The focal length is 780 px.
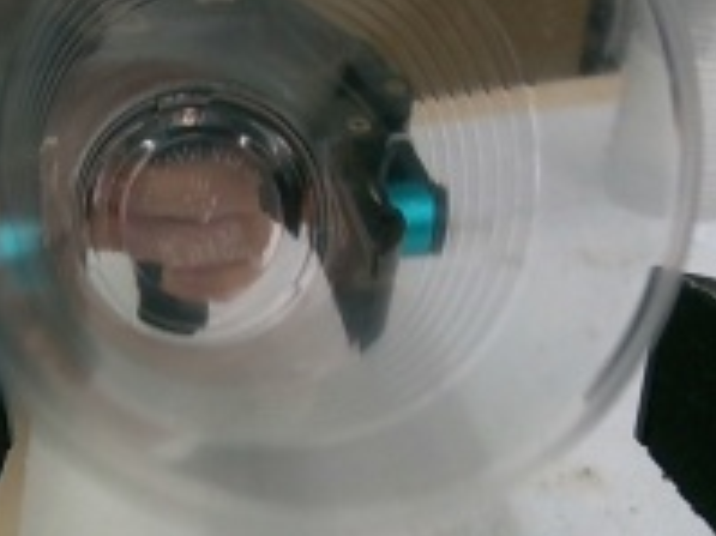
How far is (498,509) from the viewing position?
0.286 m

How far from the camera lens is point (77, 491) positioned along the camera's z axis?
0.938ft

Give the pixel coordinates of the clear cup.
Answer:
(296,174)

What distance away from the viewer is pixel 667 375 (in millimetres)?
102

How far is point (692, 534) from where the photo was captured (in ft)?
0.920

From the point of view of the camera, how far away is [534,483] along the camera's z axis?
297 mm
